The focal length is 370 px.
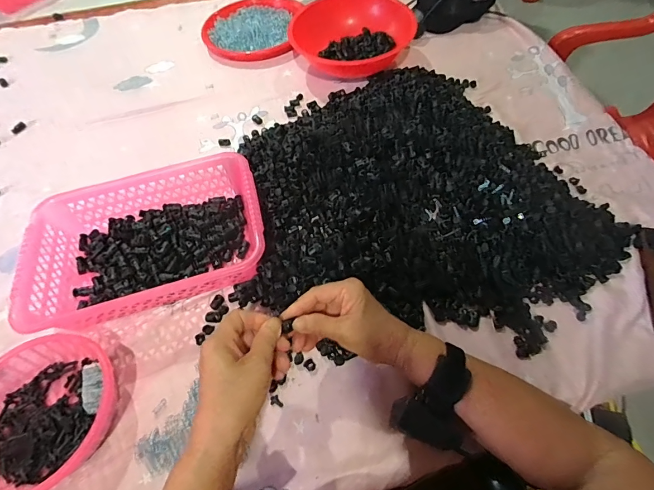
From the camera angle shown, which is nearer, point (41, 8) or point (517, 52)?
point (517, 52)

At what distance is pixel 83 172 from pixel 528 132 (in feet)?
2.605

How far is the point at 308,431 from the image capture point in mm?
417

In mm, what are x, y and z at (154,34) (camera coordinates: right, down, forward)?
(-428, -527, 955)

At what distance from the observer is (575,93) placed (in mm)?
678

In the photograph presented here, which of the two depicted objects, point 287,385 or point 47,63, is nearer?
point 287,385

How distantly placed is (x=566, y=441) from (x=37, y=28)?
1.393 m

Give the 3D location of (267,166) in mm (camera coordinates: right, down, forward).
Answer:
(-95, -129, 613)

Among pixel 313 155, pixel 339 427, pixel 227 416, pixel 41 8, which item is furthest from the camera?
pixel 41 8

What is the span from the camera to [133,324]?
516 mm

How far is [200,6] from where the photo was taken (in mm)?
1003

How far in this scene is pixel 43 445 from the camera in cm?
43.1

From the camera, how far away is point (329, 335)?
375mm

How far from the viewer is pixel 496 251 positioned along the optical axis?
48.3 centimetres

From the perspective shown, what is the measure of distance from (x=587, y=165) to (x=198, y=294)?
628mm

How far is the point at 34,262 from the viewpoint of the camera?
509mm

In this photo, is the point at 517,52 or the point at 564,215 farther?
the point at 517,52

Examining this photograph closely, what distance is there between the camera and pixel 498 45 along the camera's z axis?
776 millimetres

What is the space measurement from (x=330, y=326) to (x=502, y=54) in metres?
0.726

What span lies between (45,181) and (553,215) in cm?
83.3

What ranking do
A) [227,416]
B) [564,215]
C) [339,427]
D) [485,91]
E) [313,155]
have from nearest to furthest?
[227,416], [339,427], [564,215], [313,155], [485,91]

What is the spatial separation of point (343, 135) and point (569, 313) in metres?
0.399

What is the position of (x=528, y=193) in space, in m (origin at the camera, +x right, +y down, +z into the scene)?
(0.286, -0.072, 0.508)
